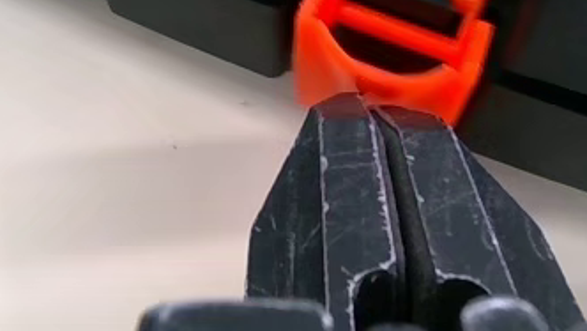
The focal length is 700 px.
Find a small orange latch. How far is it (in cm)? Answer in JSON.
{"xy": [326, 69], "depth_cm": 9.9}
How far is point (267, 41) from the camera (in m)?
0.12
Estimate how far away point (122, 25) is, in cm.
14.1
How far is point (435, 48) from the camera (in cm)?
9.9
